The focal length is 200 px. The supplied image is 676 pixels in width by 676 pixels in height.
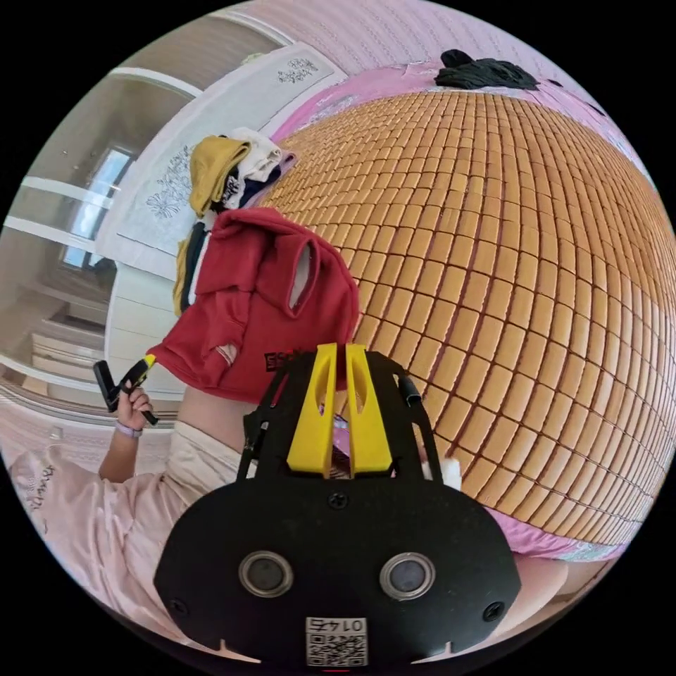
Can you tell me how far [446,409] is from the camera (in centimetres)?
17.4

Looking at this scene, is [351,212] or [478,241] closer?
[478,241]

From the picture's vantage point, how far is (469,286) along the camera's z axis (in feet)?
0.59

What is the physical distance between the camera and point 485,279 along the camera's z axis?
170 millimetres

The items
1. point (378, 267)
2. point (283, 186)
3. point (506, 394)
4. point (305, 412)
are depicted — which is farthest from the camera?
point (283, 186)

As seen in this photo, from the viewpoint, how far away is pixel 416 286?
211mm

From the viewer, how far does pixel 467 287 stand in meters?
0.18

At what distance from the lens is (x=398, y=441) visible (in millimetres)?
64

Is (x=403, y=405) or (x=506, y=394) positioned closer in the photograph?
(x=403, y=405)

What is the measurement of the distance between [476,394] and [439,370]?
46 millimetres

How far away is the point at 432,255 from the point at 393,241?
0.06 m

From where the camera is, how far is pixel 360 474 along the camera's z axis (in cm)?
5.6

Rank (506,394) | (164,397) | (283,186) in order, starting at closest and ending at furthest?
(506,394) < (283,186) < (164,397)

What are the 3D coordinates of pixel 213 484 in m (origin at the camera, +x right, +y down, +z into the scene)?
(-0.213, 0.236, 0.243)

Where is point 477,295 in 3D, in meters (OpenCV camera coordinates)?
(0.146, -0.052, 0.174)

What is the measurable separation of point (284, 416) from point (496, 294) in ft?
0.73

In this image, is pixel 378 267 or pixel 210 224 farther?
pixel 210 224

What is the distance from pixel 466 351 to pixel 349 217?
0.27m

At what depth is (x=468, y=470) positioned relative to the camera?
0.15m

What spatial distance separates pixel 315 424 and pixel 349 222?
310 mm

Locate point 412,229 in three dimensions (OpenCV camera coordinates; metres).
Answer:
(0.096, -0.150, 0.223)

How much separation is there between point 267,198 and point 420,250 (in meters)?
0.55

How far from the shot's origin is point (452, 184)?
20.1 centimetres
